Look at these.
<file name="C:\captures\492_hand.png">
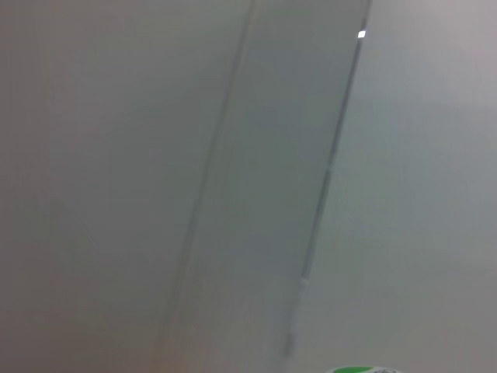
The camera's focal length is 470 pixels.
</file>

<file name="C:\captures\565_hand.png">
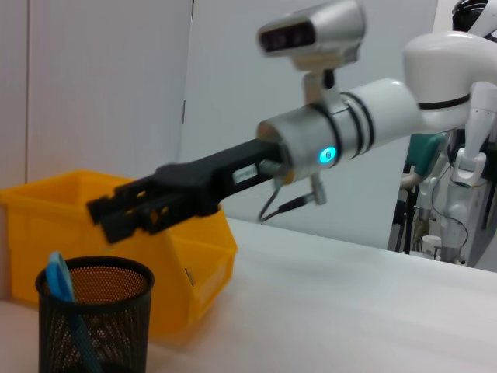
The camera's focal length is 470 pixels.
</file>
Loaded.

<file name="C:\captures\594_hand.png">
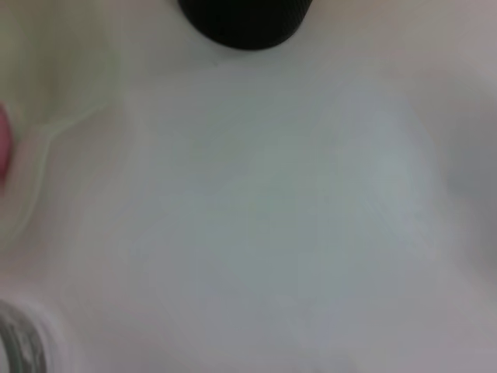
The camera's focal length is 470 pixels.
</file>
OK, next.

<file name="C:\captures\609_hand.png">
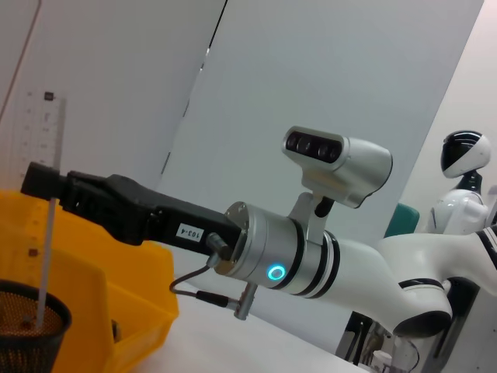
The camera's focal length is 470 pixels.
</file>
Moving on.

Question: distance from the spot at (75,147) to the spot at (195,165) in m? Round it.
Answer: 0.28 meters.

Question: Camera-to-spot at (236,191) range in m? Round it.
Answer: 0.82 meters.

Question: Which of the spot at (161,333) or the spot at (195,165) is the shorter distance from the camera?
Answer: The spot at (161,333).

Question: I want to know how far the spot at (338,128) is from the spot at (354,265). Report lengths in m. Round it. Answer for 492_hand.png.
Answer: 0.26 meters.

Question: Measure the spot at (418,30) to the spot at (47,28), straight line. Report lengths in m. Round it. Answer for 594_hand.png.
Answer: 0.22 meters.

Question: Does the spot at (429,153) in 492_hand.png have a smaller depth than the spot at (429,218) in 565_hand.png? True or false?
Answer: True.

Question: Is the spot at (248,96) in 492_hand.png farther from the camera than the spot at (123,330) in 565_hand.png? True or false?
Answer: True.

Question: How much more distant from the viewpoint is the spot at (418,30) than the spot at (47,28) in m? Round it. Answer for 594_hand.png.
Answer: 0.05 meters.

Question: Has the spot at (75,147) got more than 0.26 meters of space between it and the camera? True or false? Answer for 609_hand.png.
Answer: True.

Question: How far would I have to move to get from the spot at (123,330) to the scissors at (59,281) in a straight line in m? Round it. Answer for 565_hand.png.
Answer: 0.06 meters.

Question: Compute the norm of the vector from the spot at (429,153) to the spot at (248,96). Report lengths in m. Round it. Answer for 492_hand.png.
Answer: 0.41 meters.

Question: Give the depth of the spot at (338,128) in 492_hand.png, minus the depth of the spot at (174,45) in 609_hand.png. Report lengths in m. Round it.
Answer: 0.17 meters.

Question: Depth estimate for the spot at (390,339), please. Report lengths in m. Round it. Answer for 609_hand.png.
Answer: 2.22 meters.

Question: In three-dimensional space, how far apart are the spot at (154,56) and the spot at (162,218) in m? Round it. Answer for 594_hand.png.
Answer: 0.09 meters.

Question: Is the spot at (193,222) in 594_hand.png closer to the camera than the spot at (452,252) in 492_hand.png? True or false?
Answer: True.

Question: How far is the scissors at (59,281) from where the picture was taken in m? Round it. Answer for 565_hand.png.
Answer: 0.34 meters.

